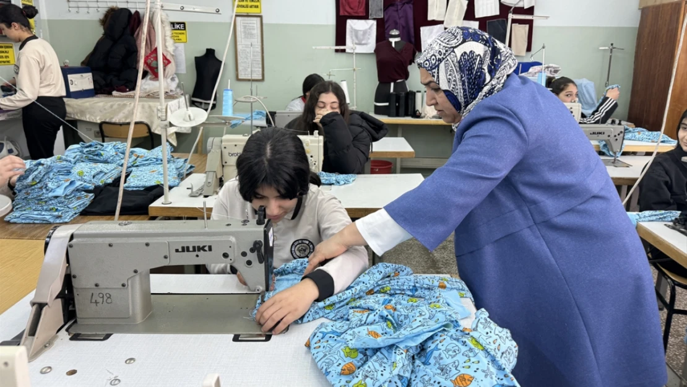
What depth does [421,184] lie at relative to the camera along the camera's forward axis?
109 centimetres

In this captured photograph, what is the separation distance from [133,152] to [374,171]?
5.69 feet

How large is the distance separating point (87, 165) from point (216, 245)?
1834mm

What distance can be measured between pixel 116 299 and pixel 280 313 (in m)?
0.37

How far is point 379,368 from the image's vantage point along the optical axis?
3.01 ft

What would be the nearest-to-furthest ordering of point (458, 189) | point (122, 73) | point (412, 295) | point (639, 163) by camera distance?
1. point (458, 189)
2. point (412, 295)
3. point (639, 163)
4. point (122, 73)

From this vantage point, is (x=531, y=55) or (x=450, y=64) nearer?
(x=450, y=64)

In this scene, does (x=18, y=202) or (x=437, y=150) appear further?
(x=437, y=150)

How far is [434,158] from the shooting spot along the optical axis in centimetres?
579

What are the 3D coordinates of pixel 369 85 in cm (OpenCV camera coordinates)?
(29, -120, 569)

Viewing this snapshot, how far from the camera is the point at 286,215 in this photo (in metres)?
1.58

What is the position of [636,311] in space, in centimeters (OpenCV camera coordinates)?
(69, 28, 121)

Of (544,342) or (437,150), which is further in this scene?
(437,150)

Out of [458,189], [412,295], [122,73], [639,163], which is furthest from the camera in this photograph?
[122,73]

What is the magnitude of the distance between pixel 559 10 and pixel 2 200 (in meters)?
5.62

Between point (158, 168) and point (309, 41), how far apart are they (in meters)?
3.23

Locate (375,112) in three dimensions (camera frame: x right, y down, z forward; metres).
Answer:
(0.34, -0.88, 5.52)

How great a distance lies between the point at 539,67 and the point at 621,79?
1.97m

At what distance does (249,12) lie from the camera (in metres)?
5.48

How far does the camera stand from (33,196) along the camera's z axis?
2.37 meters

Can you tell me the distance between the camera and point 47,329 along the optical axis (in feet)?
3.52

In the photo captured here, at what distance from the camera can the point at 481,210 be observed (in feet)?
3.83

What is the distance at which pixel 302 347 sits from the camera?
1066mm
